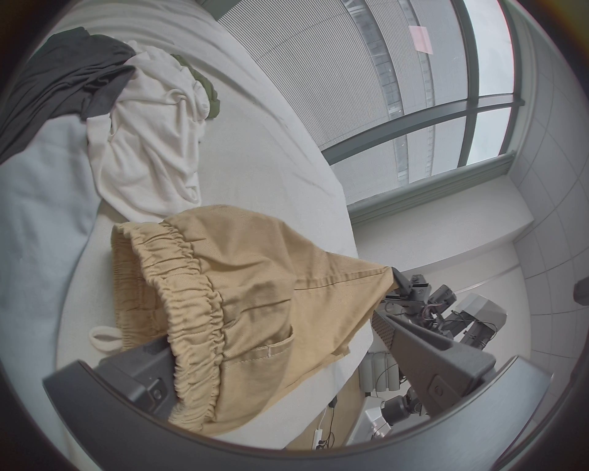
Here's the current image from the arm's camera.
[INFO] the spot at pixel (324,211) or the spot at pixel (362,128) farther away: spot at pixel (362,128)
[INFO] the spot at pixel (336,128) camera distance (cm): 118.1
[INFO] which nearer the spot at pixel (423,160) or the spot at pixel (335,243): spot at pixel (335,243)
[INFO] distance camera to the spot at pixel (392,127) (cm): 105.7
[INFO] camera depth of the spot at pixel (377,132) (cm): 112.7
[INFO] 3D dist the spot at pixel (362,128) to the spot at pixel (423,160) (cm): 80.8
